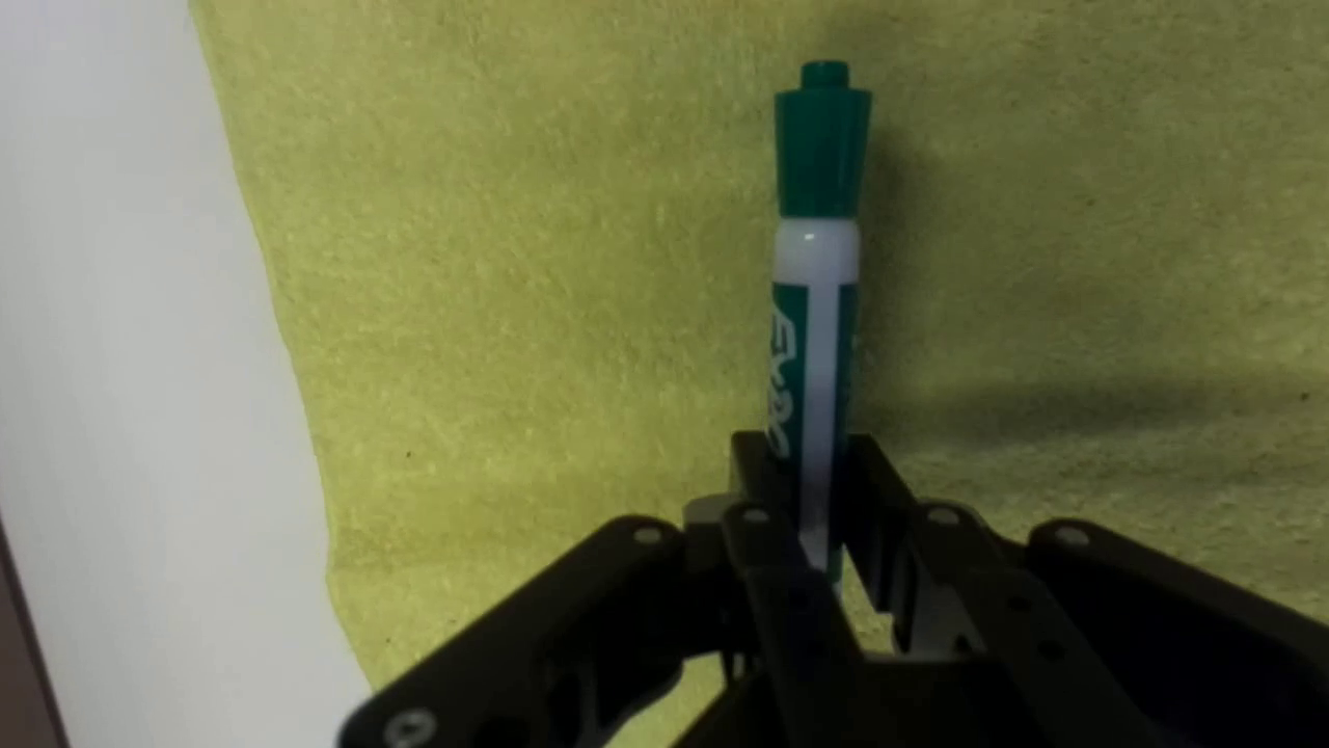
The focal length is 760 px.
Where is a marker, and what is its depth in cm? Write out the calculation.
Position in the image: (823, 110)
Edge pixels: (772, 318), (854, 323)
Span in pixels = √((854 − 772)² + (323 − 318)²) = 82 px
True span ≈ 1.6 cm
Depth = focal length × true span / span in pixels = 760 × 1.6 / 82 = 14.8 cm
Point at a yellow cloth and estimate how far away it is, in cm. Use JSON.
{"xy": [505, 154], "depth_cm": 20.1}
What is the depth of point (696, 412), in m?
0.20
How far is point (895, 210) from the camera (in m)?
0.18
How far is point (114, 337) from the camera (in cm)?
24.9
